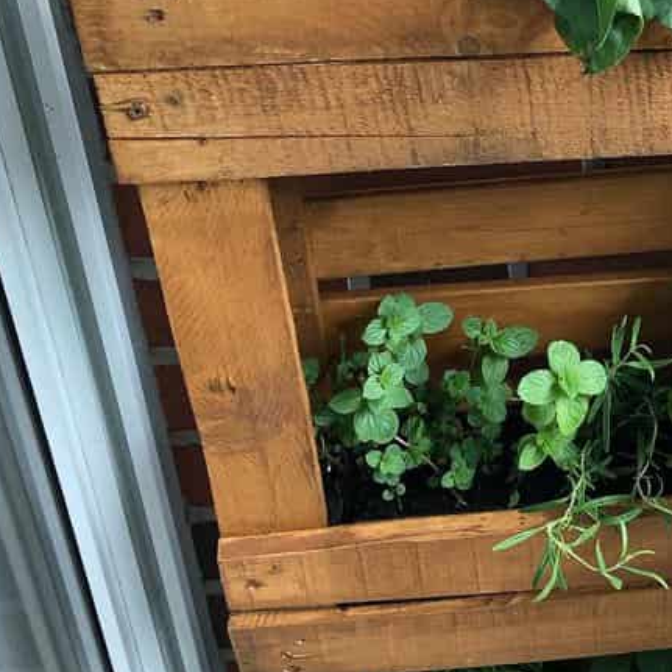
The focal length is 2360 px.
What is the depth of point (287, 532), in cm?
151.3
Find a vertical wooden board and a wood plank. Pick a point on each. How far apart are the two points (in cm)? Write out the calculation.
Vertical wooden board: at (237, 350), depth ≈ 143.1 cm
Wood plank: at (504, 17), depth ≈ 131.2 cm
Gap across the image ≈ 25.7 cm
Depth gap = 143.1 - 131.2 = 11.9 cm
Distance = sqrt(gap across the image^2 + depth gap^2) = sqrt(25.7^2 + 11.9^2) = 28.3 cm
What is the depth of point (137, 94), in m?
1.326
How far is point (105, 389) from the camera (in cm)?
162.3
